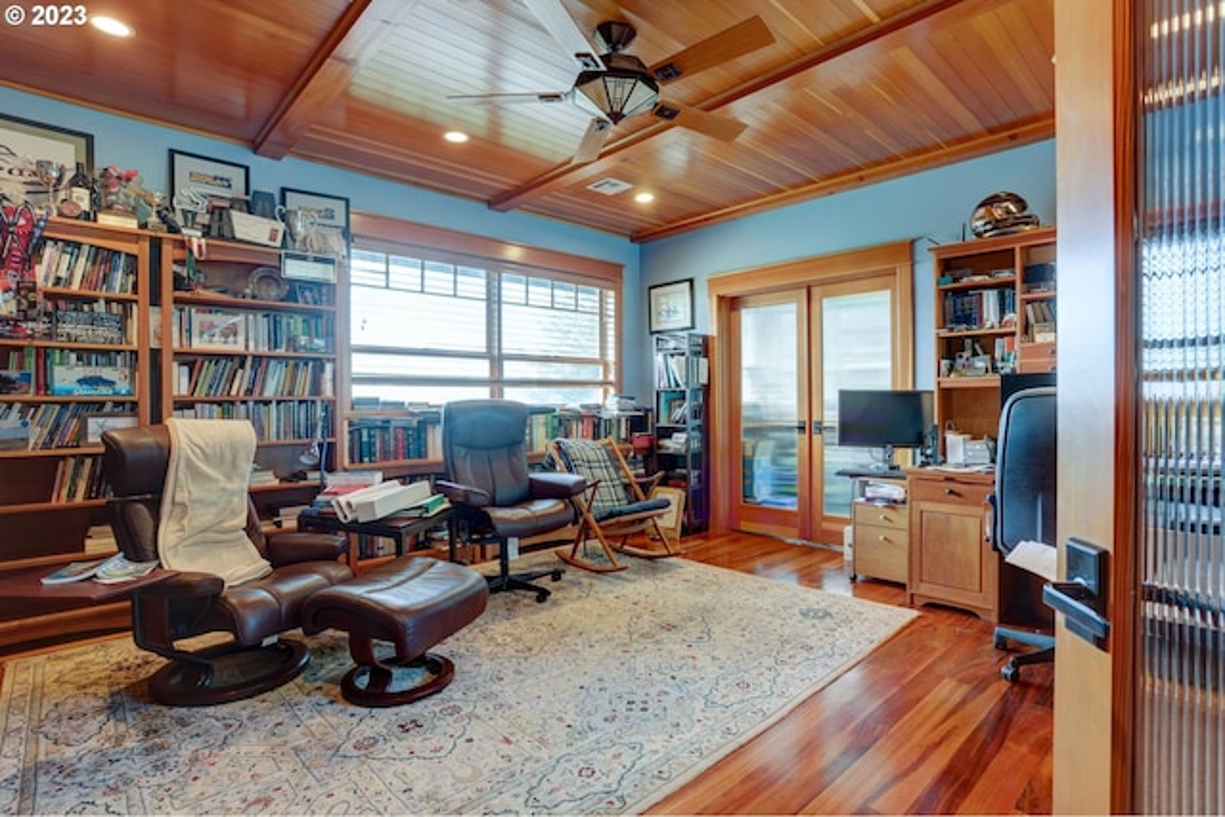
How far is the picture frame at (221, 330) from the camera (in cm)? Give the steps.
Opposite edges: (190, 330), (246, 330)
Physical size ≈ 31.2 cm
Size in pixels = 246 - 190 = 56 px
Focal length ≈ 610 px
Depth = focal length × physical size / size in pixels = 610 × 31.2 / 56 = 339.9 cm
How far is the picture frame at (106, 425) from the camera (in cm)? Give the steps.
Opposite edges: (84, 427), (136, 425)
Physical size ≈ 25.5 cm
Size in pixels = √((136 - 84)² + (427 - 425)²) = 52 px
Depth = focal length × physical size / size in pixels = 610 × 25.5 / 52 = 299.1 cm
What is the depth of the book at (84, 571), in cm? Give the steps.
Opposite edges: (41, 582), (119, 556)
Physical size ≈ 28.1 cm
Size in pixels = √((119 - 41)² + (582 - 556)²) = 82 px
Depth = focal length × physical size / size in pixels = 610 × 28.1 / 82 = 209.0 cm
